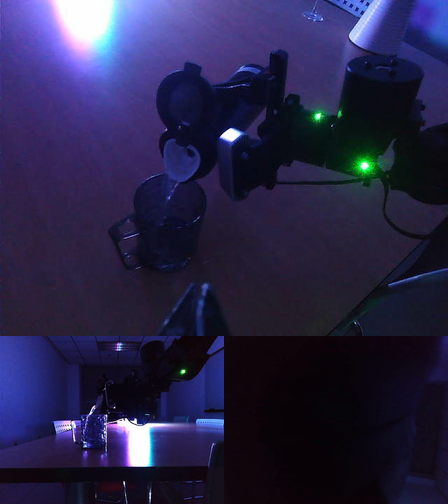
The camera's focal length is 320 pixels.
1. Gripper aimed at the black thermos cup at [234, 105], within 17 millimeters?
a: Yes
b: No
b
2. Compute the distance along the gripper's forward axis from the finger tips to the black thermos cup at [234, 105].
a: 125 millimeters
b: 271 millimeters
b
